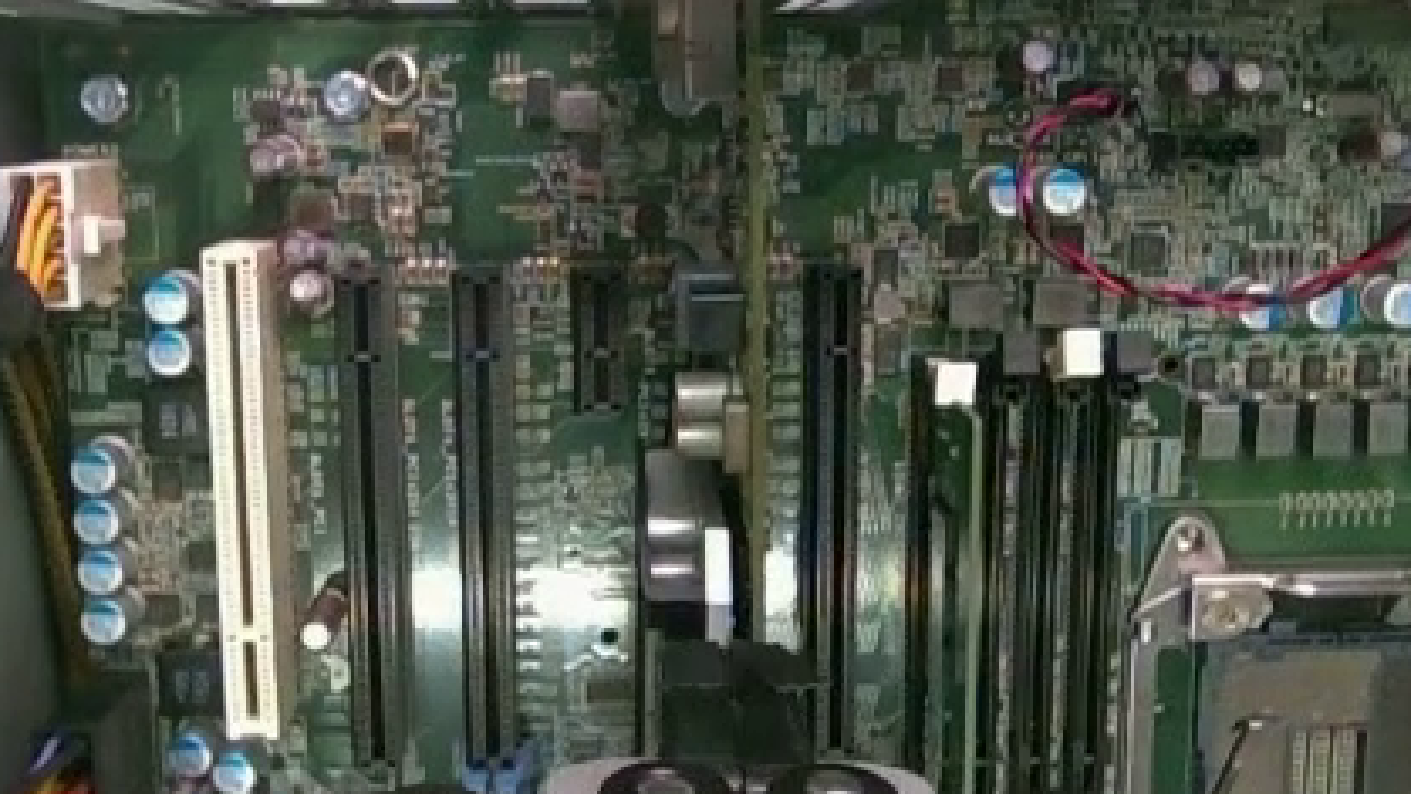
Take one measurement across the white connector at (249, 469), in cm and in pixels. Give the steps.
Actual size ≈ 8.6 cm
Edge pixels: (237, 241), (264, 736)
Apparent size = √((264 - 237)² + (736 - 241)²) = 496 px
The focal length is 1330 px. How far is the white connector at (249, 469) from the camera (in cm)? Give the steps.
Depth = focal length × actual size / apparent size = 1330 × 8.6 / 496 = 23.1 cm
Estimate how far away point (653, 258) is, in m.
0.236
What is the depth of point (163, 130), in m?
0.230
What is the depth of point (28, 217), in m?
0.203
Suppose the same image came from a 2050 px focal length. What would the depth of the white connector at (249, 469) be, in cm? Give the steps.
Depth = focal length × actual size / apparent size = 2050 × 8.6 / 496 = 35.5 cm
